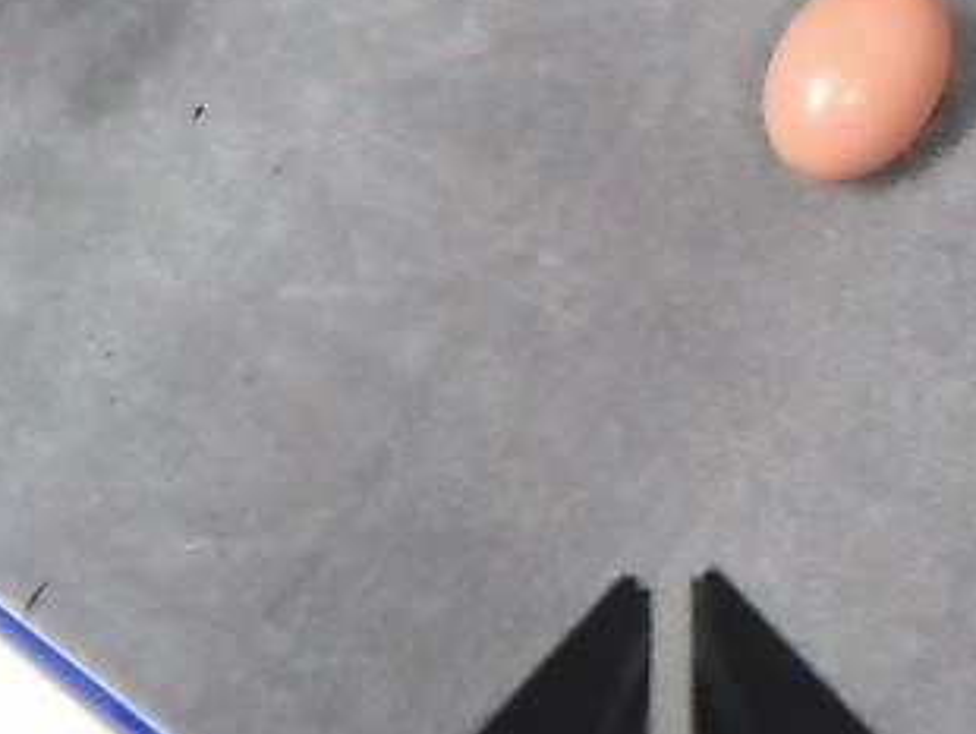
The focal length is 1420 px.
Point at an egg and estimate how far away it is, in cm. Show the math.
Location: (861, 67)
Opposite edges: (781, 35), (933, 111)
Size in pixels = √((933 − 781)² + (111 − 35)²) = 170 px
Actual size ≈ 4.3 cm
Distance from the camera = focal length × actual size / size in pixels = 1420 × 4.3 / 170 = 35.9 cm
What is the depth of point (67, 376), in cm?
43.4
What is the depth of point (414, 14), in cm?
45.4
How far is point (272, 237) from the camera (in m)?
0.433
